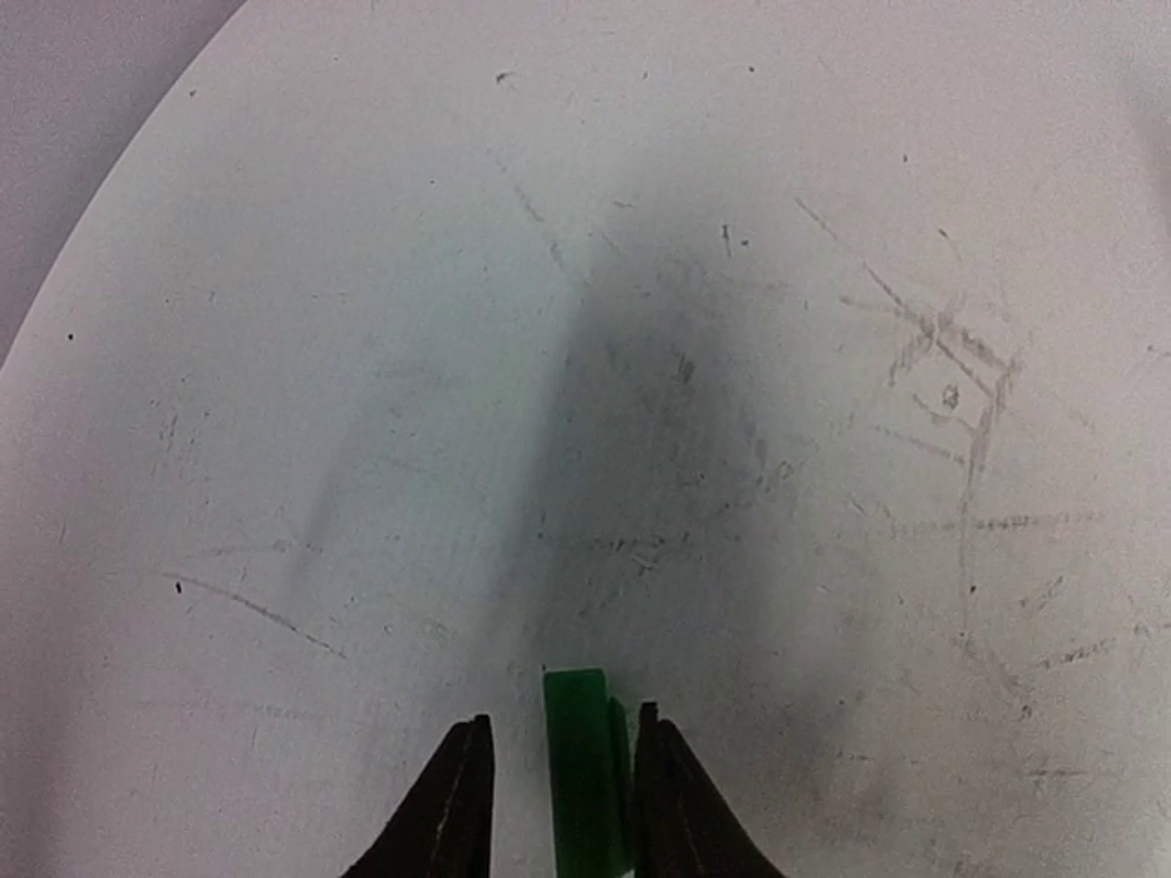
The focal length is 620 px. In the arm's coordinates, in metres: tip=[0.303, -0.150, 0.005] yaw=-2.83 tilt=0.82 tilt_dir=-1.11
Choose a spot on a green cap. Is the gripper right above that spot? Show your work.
Green cap: at (586, 769)
Where the gripper would land: (572, 742)
Error right in the image ≈ 0.002 m
Error up in the image ≈ -0.005 m
Image right, in the arm's axes = (cos(yaw), sin(yaw)) = (cos(-2.83), sin(-2.83)) = (-0.952, -0.307)
Image up, in the arm's axes = (-sin(yaw), cos(yaw)) = (0.307, -0.952)
Move = error right · image right + error up · image up = 0.002 · (-0.952, -0.307) + (-0.005) · (0.307, -0.952) = (-0.003, 0.004) m
New position = tip + move = (0.303, -0.150) + (-0.003, 0.004) = (0.300, -0.146) m
Length of the move = √((-0.003)² + 0.004²) = 0.005 m
Lined up (within 0.02 m)? 0.005 < 0.02, so yes
